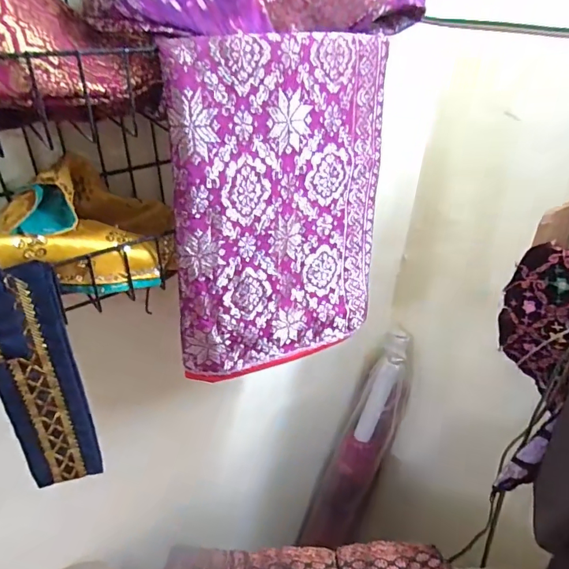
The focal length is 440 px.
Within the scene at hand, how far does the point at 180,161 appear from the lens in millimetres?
309

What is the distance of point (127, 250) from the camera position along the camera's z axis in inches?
13.06

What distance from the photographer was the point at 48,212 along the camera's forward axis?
0.327m

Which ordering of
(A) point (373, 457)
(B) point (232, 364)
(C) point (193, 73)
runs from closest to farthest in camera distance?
1. (C) point (193, 73)
2. (B) point (232, 364)
3. (A) point (373, 457)

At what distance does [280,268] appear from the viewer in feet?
1.337

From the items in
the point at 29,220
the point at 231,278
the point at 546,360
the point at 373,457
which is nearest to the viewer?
the point at 29,220

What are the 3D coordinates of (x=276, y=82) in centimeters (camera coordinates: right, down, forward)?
(-0.6, -15.2, 33.2)

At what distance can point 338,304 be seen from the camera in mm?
467

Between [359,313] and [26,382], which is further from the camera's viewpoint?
[359,313]

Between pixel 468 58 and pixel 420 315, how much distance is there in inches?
15.85

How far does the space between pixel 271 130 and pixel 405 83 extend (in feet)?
1.325

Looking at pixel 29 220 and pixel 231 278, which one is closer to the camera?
pixel 29 220

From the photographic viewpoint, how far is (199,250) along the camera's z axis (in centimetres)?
35.0

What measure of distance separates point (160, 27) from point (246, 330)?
9.92 inches

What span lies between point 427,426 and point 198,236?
797 mm

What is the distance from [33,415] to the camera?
0.316 metres

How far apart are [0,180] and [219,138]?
0.604 feet

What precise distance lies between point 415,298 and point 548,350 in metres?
0.259

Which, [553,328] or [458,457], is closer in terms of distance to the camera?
[553,328]

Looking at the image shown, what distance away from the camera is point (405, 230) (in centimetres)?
75.6

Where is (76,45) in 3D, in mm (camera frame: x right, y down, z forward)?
(-132, -151, 280)

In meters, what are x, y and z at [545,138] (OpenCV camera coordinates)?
(0.318, -0.178, 0.539)

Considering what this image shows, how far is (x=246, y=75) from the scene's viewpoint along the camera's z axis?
1.034ft
